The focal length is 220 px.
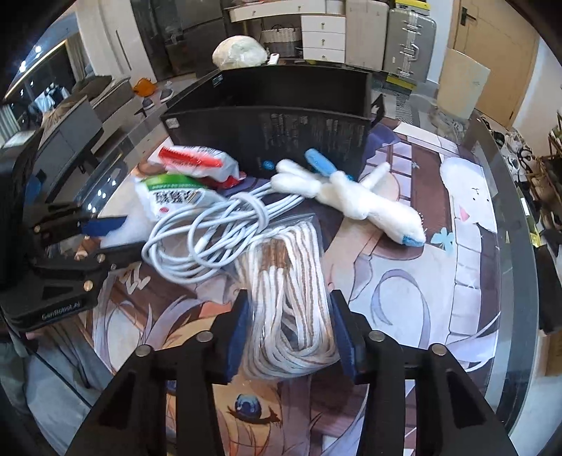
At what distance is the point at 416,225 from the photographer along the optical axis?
0.131m

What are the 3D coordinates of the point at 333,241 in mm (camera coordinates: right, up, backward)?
(30, 1, -152)

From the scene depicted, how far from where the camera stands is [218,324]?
8.5 centimetres

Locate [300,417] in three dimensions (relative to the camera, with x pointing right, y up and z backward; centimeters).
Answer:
(0.5, -10.5, -9.8)

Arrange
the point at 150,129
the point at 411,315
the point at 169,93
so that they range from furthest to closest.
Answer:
the point at 169,93
the point at 150,129
the point at 411,315

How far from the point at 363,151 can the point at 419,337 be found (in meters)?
0.129

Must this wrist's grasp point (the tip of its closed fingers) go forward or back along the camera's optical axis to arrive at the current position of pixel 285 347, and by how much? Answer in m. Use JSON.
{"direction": "back", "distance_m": 0.029}

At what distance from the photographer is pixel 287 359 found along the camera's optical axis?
3.83 inches

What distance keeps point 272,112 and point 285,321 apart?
0.127 meters

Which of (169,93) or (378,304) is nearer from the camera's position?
(378,304)

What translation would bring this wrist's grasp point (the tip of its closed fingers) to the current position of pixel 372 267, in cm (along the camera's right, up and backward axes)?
(5.5, 2.0, -1.2)

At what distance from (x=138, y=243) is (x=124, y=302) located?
0.054 metres

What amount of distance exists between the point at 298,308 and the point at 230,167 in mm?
115

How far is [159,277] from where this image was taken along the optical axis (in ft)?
0.484

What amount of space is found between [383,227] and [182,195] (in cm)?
14.0

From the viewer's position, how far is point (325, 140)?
131 mm

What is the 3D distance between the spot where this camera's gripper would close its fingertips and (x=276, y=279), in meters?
0.022

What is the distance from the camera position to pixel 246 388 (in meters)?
0.109

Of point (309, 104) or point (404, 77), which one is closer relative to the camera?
point (309, 104)

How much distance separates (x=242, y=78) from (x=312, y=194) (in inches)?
7.17

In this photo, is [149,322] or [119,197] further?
[119,197]

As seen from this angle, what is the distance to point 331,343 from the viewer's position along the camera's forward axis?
100 millimetres

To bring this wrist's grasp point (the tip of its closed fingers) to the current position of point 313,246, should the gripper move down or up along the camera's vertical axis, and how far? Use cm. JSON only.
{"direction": "up", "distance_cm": 3.5}

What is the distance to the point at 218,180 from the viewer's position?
155 millimetres

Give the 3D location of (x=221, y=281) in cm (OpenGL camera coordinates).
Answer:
(-4.9, -2.7, -14.3)

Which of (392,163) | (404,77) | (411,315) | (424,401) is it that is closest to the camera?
(424,401)

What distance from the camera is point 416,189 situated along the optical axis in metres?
0.171
